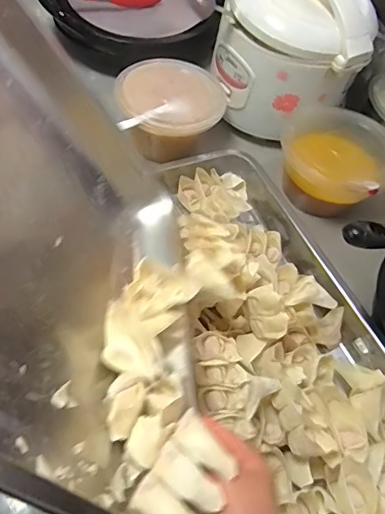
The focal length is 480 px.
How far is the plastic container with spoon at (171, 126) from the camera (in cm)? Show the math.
Edge pixels: (115, 100), (227, 100)
Actual size parallel to the image plane ≈ 18.3 cm
Apparent size = 227 − 115 = 112 px
Depth = focal length × actual size ÷ apparent size = 480 × 18.3 ÷ 112 = 78.4 cm
